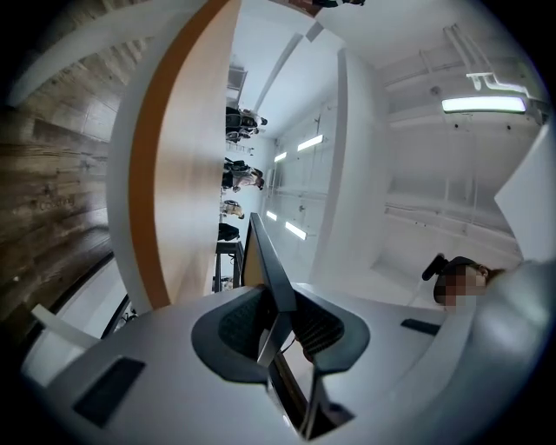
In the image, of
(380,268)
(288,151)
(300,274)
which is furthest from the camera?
(288,151)

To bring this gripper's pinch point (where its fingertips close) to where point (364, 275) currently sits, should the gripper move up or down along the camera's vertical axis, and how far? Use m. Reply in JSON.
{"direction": "down", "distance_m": 1.155}

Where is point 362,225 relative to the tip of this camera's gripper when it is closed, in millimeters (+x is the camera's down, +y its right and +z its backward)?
(28, 1452, -1918)

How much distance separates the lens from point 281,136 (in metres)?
6.41

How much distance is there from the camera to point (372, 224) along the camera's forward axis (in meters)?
2.14

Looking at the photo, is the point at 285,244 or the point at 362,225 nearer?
the point at 362,225

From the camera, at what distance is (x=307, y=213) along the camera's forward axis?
15.008 ft

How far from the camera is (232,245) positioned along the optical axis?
131.2cm

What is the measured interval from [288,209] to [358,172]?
4.09 m

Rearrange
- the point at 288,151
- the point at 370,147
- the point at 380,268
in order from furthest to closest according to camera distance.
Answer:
1. the point at 288,151
2. the point at 380,268
3. the point at 370,147

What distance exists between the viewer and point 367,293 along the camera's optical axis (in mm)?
2338

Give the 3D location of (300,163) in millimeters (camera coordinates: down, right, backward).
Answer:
(-2291, 921, -5018)

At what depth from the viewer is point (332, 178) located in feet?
5.84

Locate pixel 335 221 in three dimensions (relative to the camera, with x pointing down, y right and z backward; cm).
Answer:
(0.5, 82.3, -176.5)

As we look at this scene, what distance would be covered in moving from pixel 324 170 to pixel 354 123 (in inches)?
90.02

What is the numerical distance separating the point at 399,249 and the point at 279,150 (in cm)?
674.5

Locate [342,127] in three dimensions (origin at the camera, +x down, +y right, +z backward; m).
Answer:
(-1.360, 0.951, -1.568)

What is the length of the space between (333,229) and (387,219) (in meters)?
1.39

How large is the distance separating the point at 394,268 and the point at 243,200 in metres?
6.32

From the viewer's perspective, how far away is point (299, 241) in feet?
16.03

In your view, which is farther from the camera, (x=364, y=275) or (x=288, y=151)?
(x=288, y=151)

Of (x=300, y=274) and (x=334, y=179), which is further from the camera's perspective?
(x=300, y=274)

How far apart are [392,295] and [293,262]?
3.64 metres

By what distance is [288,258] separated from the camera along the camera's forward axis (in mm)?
5413

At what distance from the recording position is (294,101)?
11.586 ft

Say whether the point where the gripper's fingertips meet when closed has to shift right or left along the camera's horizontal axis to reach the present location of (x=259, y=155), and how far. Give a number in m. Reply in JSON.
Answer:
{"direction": "left", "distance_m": 0.941}

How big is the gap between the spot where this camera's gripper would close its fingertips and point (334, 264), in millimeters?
2198
